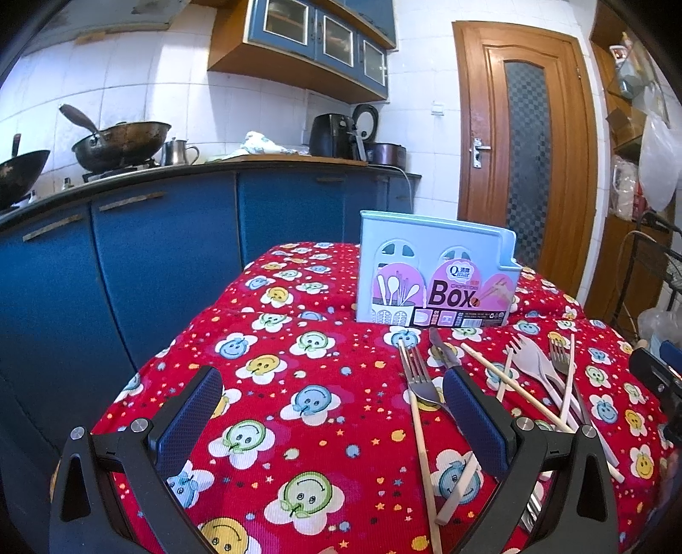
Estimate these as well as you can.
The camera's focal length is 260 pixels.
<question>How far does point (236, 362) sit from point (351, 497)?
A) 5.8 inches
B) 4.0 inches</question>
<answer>A</answer>
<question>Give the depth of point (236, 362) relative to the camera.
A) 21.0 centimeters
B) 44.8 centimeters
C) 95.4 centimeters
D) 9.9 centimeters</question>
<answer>A</answer>
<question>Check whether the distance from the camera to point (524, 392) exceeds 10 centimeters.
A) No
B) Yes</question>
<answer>B</answer>
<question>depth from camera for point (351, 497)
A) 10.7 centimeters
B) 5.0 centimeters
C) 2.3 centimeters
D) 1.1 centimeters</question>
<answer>A</answer>
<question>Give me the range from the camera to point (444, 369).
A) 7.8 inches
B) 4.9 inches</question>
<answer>A</answer>
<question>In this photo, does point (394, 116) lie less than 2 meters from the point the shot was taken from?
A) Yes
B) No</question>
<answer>A</answer>
